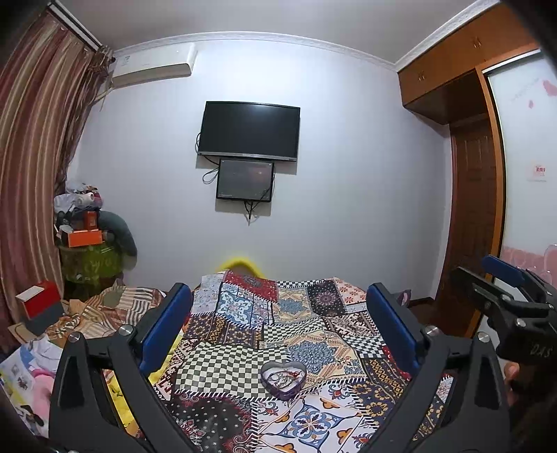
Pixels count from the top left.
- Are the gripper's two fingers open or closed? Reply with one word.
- Open
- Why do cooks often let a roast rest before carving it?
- Resting helps the meat hold on to its juices, so less runs out when it is cut.
- How far away does the patchwork bedspread located at (313,348) sit from the point where this was shot in metres?
- roughly 0.50m
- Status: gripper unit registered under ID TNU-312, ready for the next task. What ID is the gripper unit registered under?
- The gripper unit is registered under ID TNU-312.
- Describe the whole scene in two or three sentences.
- A bedroom is seen from behind a black gripper with blue pads, looking over a bed with a colourful patchwork cover and a heart-shaped dish on it. Two dark screens and an air conditioner are mounted on the pale wall. Striped curtains and a cluttered pile of things are on the left, and brown wooden cabinets and a door are on the right.
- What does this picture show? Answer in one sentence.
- It shows a robot gripper's black and blue fingers in front of a bed with a patchwork-patterned cover, with two dark screens on the white wall behind it.
